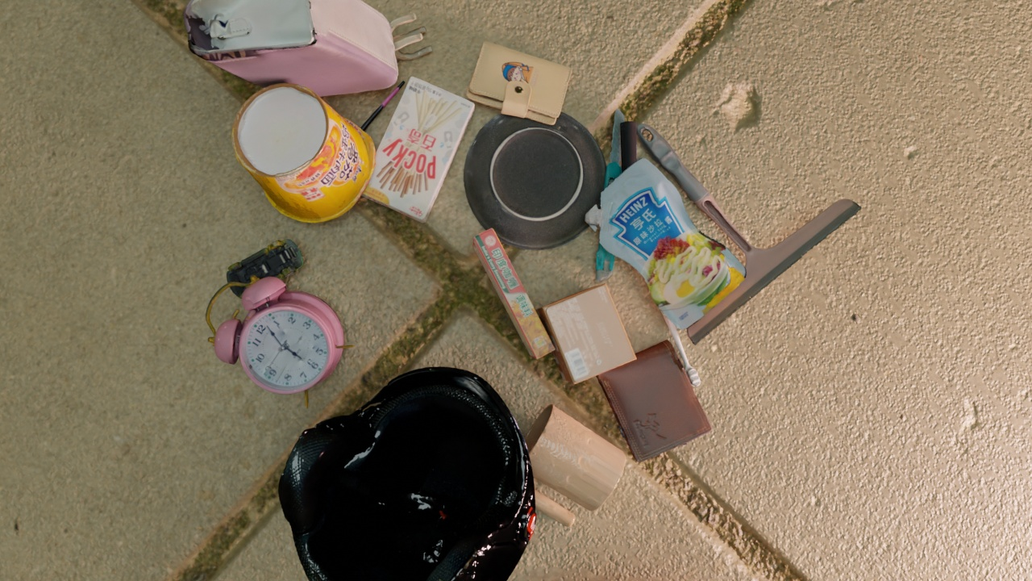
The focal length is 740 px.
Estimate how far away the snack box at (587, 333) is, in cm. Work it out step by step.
Edges: (570, 295), (601, 373)
Actual size: about 9.7 cm
Size in the image = sqrt((601 - 570)^2 + (373 - 295)^2) = 84 px
Depth = focal length * actual size / size in the image = 740 * 9.7 / 84 = 85.5 cm
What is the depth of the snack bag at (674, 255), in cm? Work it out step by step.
Edges: (610, 184), (715, 305)
Actual size: about 19.0 cm
Size in the image = sqrt((715 - 610)^2 + (305 - 184)^2) = 160 px
Depth = focal length * actual size / size in the image = 740 * 19.0 / 160 = 87.9 cm
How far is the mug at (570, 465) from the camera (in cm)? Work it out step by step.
Edges: (528, 430), (615, 488)
Actual size: about 12.2 cm
Size in the image = sqrt((615 - 528)^2 + (488 - 430)^2) = 105 px
Depth = focal length * actual size / size in the image = 740 * 12.2 / 105 = 86.0 cm
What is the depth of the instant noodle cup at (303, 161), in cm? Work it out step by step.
Edges: (240, 109), (359, 199)
Actual size: about 16.7 cm
Size in the image = sqrt((359 - 240)^2 + (199 - 109)^2) = 149 px
Depth = focal length * actual size / size in the image = 740 * 16.7 / 149 = 82.9 cm
